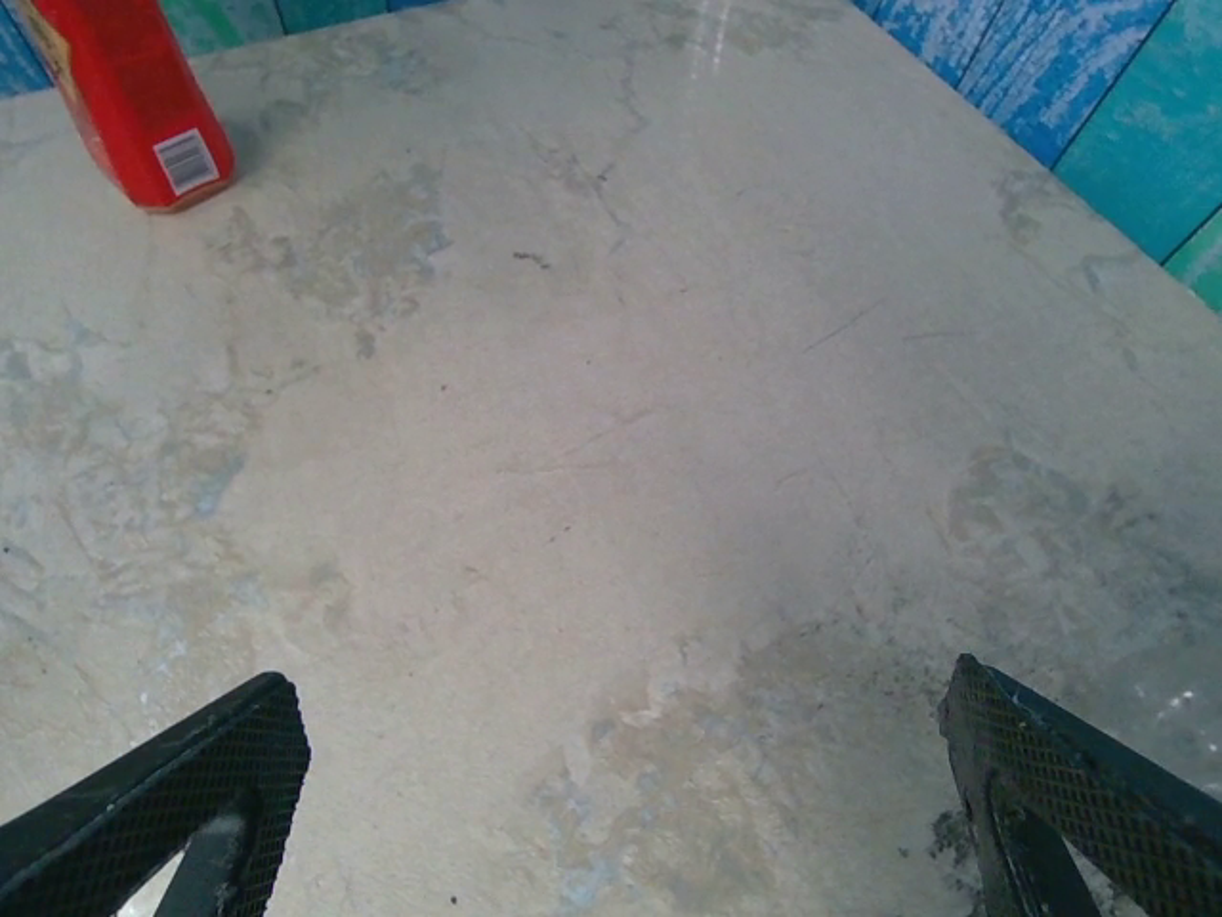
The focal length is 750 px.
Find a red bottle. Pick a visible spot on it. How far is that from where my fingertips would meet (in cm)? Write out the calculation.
Where the fingertips would meet: pixel (622, 709), depth ≈ 9.6 cm
Red bottle: pixel (149, 128), depth ≈ 38.7 cm
Ahead = object depth - fingertip depth = 38.7 - 9.6 = 29.1 cm
Right of the fingertips ≈ -24.2 cm
Down from the fingertips ≈ -20.2 cm
Straight-line distance = √(ahead² + right² + down²) = √(29.1² + (-24.2)² + (-20.2)²) = 42.9 cm
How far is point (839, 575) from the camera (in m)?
0.327
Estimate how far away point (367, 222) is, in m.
0.417
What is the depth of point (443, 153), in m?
0.449
